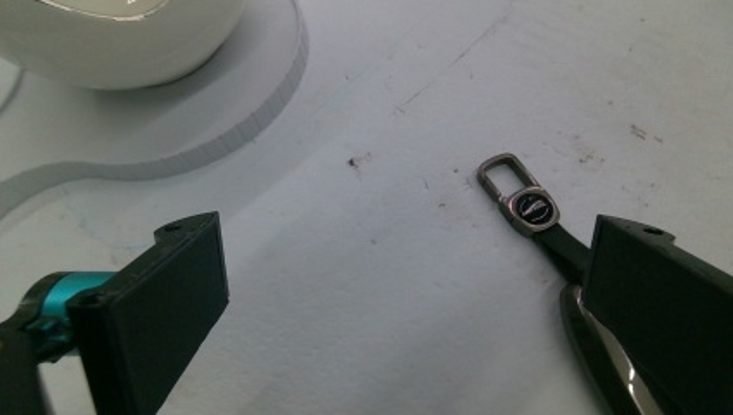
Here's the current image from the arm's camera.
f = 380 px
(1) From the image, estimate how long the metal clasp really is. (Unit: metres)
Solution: 0.042
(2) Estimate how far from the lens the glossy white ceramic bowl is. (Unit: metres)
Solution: 0.149
